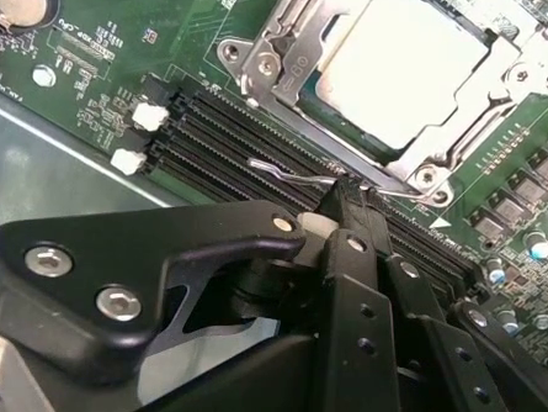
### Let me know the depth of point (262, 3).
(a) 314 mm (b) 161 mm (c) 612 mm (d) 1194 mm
(b) 161 mm

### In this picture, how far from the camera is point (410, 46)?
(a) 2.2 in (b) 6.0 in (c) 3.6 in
(b) 6.0 in

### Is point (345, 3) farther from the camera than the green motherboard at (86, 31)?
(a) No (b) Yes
(a) No

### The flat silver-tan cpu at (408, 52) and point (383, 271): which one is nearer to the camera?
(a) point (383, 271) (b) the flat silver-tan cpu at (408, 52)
(a) point (383, 271)

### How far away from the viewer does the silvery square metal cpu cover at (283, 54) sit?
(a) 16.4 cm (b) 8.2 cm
(a) 16.4 cm

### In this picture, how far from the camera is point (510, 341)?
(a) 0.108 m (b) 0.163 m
(a) 0.108 m

